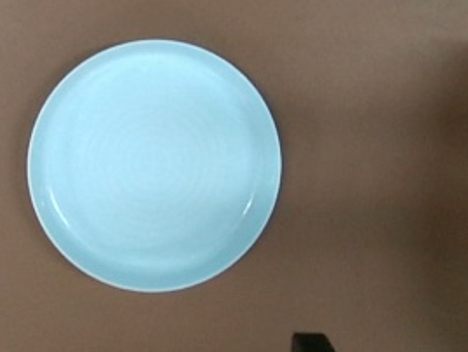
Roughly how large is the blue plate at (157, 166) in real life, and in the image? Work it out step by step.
Real size ≈ 18.7 cm
Edges: (26, 166), (280, 166)
Size in pixels = 280 − 26 = 254 px
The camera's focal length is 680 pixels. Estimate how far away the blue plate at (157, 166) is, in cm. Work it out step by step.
Depth = focal length × real size ÷ size in pixels = 680 × 18.7 ÷ 254 = 50.1 cm
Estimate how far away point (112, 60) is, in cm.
49.2
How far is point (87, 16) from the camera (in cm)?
50.1
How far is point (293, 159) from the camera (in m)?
0.520
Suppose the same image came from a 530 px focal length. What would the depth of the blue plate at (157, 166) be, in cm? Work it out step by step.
Depth = focal length × real size ÷ size in pixels = 530 × 18.7 ÷ 254 = 39.0 cm
